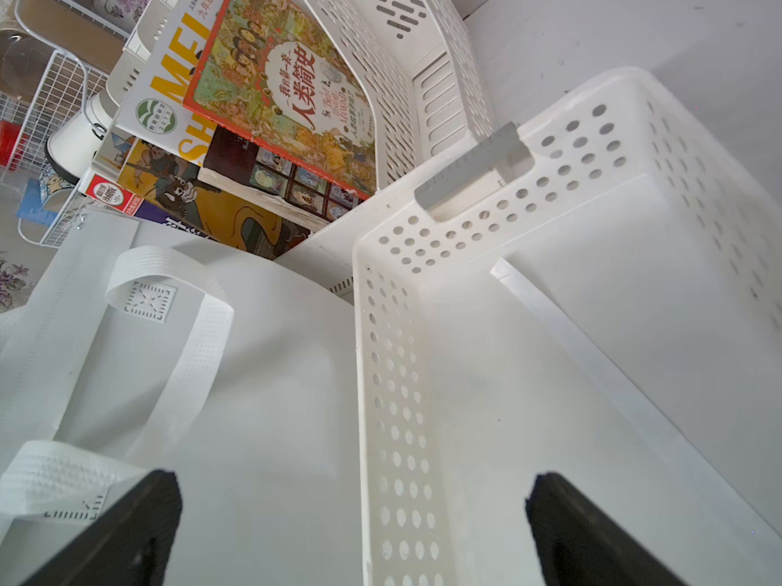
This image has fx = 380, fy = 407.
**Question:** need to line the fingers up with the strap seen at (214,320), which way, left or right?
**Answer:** left

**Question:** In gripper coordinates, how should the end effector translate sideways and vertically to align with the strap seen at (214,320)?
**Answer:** left by 3.7 inches and down by 2.1 inches

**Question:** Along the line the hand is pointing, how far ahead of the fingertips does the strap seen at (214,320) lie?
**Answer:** 6.2 inches

